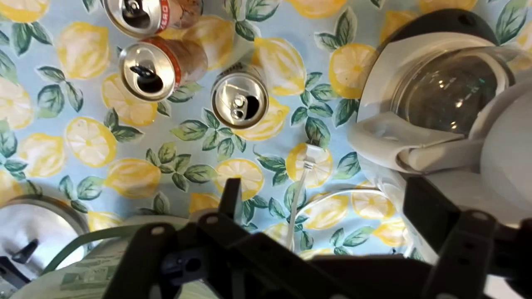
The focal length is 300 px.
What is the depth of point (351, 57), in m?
0.42
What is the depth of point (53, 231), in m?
0.49
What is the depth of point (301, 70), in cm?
42.8
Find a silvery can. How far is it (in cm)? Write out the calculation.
Location: (161, 63)
Opposite edges: (148, 38), (175, 89)
Apparent size = √((175 − 148)² + (89 − 38)²) = 58 px
Real size ≈ 5.0 cm
Distance = focal length × real size ÷ apparent size = 300 × 5.0 ÷ 58 = 25.9 cm
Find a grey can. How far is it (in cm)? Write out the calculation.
Location: (239, 92)
Opposite edges: (211, 99), (267, 92)
Apparent size = √((267 − 211)² + (99 − 92)²) = 56 px
Real size ≈ 5.3 cm
Distance = focal length × real size ÷ apparent size = 300 × 5.3 ÷ 56 = 28.4 cm
